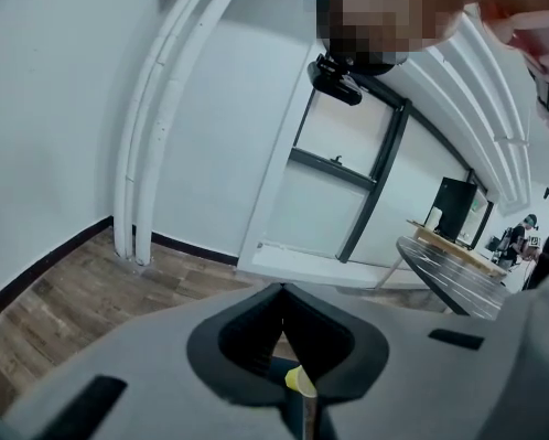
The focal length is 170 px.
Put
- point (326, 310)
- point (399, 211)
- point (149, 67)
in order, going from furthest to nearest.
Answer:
point (399, 211), point (149, 67), point (326, 310)

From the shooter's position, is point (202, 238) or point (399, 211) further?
point (399, 211)

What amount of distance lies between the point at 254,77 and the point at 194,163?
58.9cm

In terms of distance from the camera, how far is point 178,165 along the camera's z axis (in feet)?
2.82

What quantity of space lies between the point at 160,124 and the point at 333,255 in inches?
65.94

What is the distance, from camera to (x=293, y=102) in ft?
2.57

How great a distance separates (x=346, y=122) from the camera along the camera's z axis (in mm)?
1135

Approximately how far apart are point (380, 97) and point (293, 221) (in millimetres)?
1311

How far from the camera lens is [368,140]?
3.973ft

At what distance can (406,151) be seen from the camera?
4.094ft

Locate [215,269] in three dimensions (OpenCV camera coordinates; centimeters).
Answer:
(-38.8, 33.3, 106.6)

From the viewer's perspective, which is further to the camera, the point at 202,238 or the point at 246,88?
the point at 202,238

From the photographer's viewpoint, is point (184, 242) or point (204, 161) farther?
point (184, 242)

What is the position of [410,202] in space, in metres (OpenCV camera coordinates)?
(1.458, -0.156, 1.474)

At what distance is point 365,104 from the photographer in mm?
1074

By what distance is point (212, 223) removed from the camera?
1.03 m

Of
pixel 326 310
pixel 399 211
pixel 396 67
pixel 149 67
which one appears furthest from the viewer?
pixel 399 211

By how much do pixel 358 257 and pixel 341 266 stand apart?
30.9 cm

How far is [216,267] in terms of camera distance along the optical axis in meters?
1.09

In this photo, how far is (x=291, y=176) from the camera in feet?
4.09

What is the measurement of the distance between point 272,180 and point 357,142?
860 mm

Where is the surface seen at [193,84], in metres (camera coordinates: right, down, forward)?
(-0.455, -0.730, 0.688)

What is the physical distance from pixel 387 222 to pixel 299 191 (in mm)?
1026
